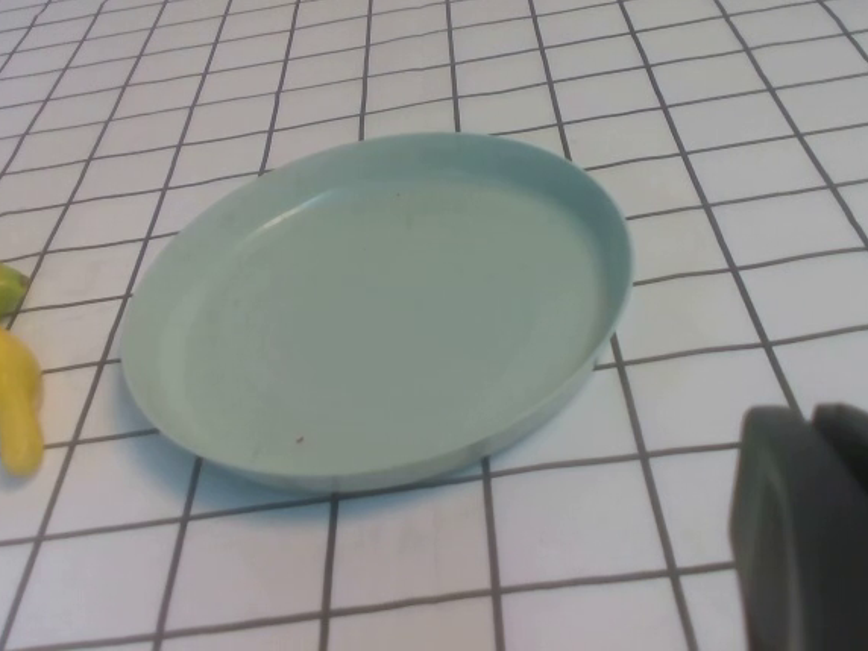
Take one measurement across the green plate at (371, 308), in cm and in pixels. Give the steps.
Real size ≈ 19.6 cm
Edge pixels: (123, 371), (632, 257)
Size in the image = sqrt((632 - 123)^2 + (371 - 257)^2) = 522 px
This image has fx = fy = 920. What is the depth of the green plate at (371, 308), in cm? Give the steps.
Distance from the camera = focal length * real size / size in the image = 920 * 19.6 / 522 = 34.5 cm
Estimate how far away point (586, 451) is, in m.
0.307
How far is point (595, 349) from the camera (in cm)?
31.8
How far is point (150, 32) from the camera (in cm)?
62.9
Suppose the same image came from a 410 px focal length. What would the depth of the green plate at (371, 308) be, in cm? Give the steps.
Distance from the camera = focal length * real size / size in the image = 410 * 19.6 / 522 = 15.4 cm
